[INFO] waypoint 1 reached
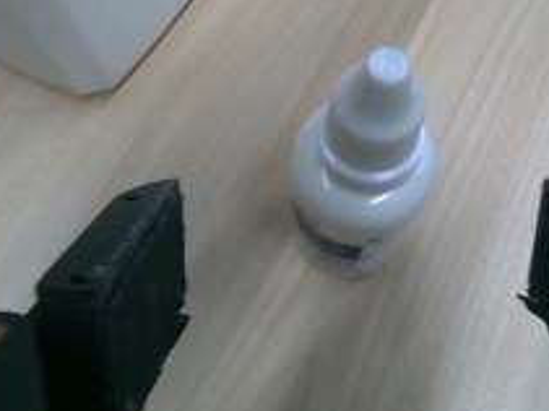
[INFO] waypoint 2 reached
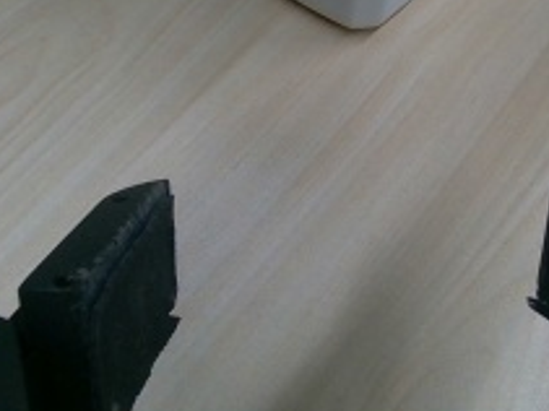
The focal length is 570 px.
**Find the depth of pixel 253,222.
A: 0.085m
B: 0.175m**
B: 0.175m

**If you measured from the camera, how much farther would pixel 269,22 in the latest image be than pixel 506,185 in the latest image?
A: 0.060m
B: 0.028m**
B: 0.028m

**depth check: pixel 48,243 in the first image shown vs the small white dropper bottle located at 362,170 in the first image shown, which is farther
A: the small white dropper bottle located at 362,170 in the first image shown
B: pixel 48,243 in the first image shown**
B: pixel 48,243 in the first image shown

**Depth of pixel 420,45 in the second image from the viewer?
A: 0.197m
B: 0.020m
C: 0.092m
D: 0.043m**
A: 0.197m

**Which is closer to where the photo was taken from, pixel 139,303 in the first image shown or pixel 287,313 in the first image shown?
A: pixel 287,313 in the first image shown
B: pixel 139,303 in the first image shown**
B: pixel 139,303 in the first image shown

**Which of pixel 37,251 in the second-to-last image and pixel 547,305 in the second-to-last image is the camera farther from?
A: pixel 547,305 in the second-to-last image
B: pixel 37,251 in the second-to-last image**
B: pixel 37,251 in the second-to-last image

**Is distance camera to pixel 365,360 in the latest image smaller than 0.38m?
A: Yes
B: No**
A: Yes

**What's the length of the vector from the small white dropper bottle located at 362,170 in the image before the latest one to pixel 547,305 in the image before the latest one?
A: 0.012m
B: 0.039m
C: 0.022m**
B: 0.039m

